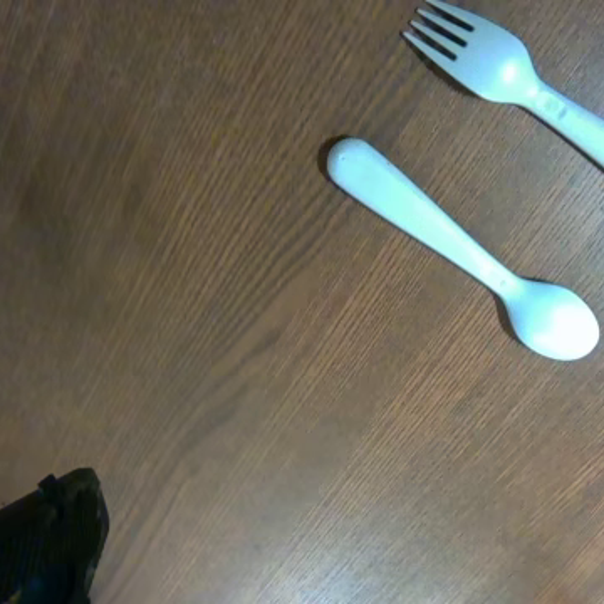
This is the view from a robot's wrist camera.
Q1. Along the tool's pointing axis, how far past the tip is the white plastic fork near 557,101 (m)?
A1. About 0.171 m.

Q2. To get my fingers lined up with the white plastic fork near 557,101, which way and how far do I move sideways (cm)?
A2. Approximately 7.9 cm to the right.

